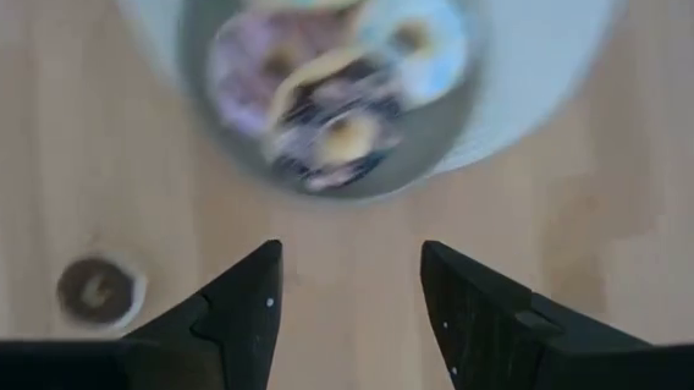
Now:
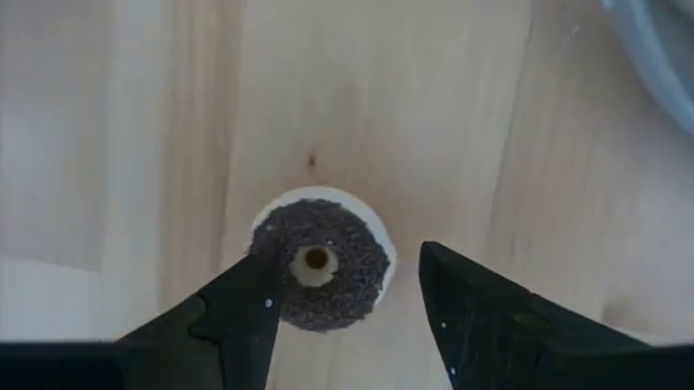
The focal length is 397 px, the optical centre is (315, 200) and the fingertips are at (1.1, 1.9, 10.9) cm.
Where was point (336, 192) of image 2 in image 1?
[111, 251]
